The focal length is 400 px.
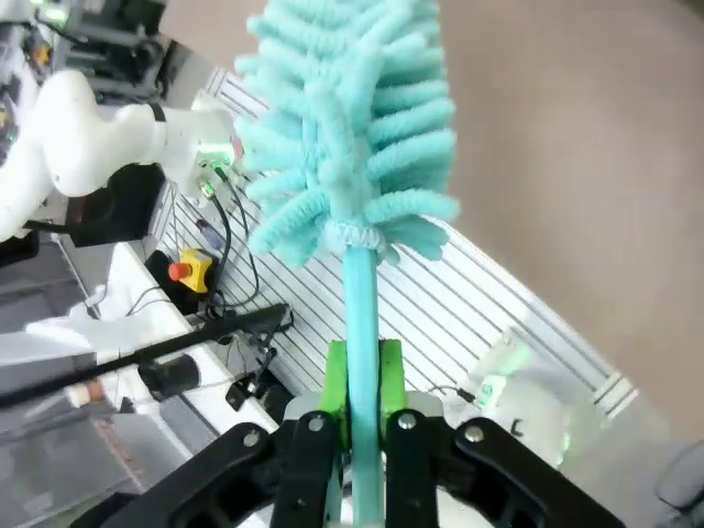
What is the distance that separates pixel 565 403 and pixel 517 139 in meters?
0.389

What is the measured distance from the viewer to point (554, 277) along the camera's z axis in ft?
1.311

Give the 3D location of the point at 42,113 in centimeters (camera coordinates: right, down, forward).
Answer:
(-51.1, -26.1, 47.4)

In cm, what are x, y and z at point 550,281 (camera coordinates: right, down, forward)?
(22.1, 1.1, 40.2)

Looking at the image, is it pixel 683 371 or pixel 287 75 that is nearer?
pixel 287 75

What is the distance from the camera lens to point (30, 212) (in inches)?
21.48

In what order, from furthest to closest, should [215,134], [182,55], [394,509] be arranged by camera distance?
1. [182,55]
2. [215,134]
3. [394,509]

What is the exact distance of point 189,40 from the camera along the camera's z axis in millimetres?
626

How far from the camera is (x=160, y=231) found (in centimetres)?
96.7

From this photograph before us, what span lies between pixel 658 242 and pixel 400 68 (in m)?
0.390

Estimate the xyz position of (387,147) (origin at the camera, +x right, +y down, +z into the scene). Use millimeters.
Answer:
(10, -34, 105)

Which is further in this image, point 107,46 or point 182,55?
point 182,55

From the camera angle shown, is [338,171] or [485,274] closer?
[338,171]

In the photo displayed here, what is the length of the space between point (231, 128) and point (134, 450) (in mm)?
776

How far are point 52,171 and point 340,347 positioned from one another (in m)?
0.592

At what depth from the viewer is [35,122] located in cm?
47.5

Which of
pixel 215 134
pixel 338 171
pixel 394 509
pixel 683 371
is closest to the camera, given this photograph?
pixel 394 509

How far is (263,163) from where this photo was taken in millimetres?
119

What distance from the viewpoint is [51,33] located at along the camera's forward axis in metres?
1.252

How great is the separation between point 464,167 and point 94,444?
9.472 ft

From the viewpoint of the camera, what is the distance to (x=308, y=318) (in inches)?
29.75

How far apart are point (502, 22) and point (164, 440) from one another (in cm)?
112.5

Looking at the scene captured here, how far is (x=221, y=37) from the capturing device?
0.585m
